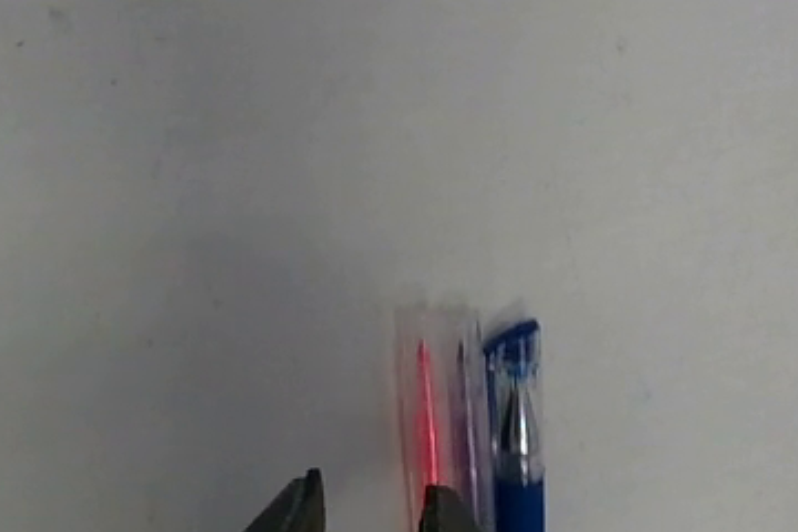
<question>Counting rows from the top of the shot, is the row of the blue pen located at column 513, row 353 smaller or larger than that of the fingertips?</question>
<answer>Smaller.</answer>
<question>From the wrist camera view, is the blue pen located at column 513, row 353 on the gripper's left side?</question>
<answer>No.</answer>
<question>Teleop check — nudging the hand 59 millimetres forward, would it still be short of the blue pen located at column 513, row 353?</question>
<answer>No.</answer>
